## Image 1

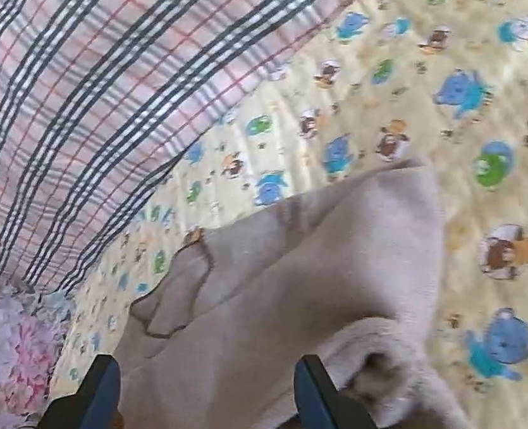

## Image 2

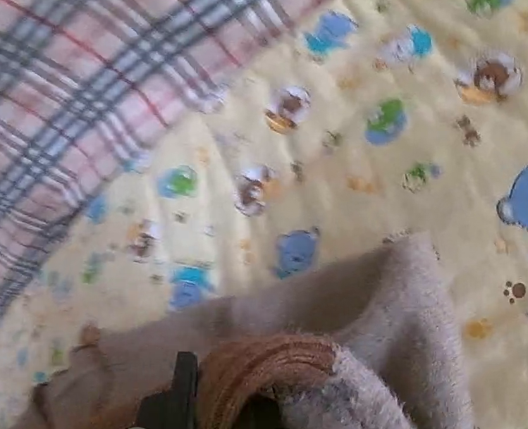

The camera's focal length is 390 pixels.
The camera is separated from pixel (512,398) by 0.091 metres.
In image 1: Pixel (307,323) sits 0.223 metres from the camera.
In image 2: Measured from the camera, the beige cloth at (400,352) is 0.103 metres away.
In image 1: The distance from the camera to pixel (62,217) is 0.558 metres.
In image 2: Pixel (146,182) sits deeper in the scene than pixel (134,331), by 0.059 metres.
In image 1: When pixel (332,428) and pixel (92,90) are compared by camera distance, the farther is pixel (92,90).
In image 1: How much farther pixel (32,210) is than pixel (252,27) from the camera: 0.151 metres.
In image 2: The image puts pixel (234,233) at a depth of 0.222 metres.
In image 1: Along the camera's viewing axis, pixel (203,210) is 0.406 metres out.
